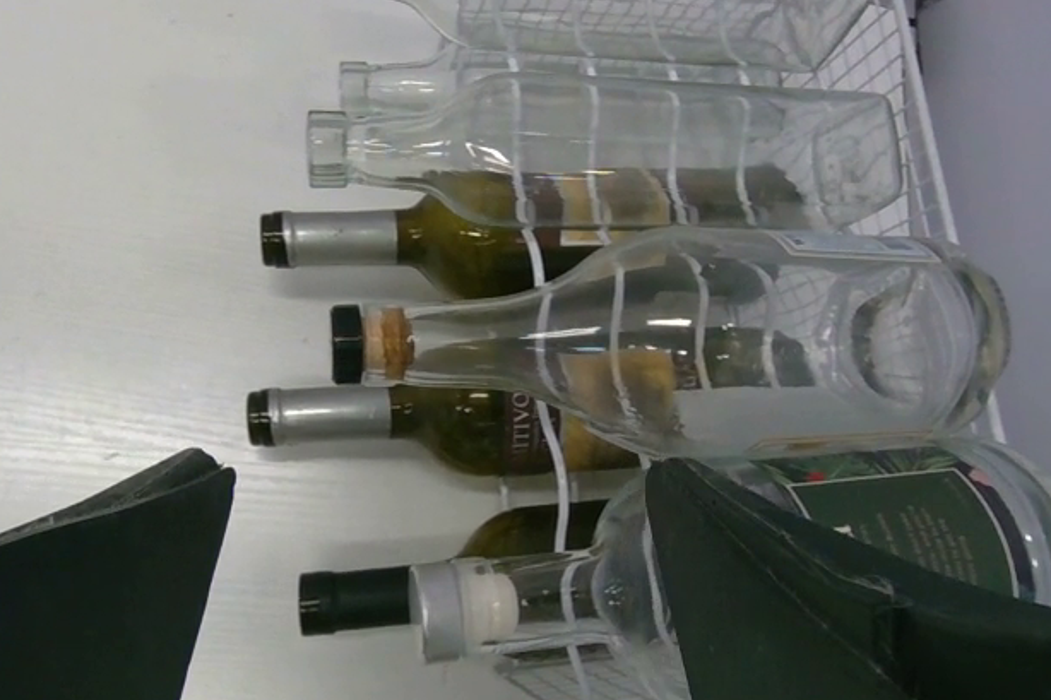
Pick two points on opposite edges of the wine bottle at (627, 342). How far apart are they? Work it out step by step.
True span ≈ 25.0 cm
Edge pixels: (334, 342), (1007, 342)
Span in the image = 1007 - 334 = 673 px
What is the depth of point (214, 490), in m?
0.142
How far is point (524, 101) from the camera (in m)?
0.334
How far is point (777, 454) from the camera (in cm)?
26.5
